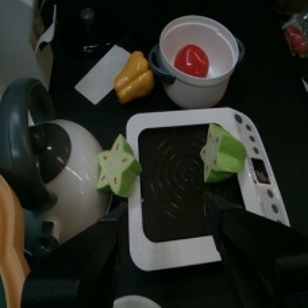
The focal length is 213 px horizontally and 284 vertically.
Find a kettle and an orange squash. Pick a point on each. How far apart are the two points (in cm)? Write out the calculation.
Kettle: pixel (43, 149), depth ≈ 19.8 cm
Orange squash: pixel (135, 79), depth ≈ 31.2 cm
Difference in the image plane ≈ 11.4 cm
Depth difference = 31.2 - 19.8 = 11.4 cm
Distance = √(difference in the image plane² + depth difference²) = √(11.4² + 11.4²) = 16.1 cm
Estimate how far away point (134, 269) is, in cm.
23.6
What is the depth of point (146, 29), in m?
0.414
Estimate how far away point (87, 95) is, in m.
0.338
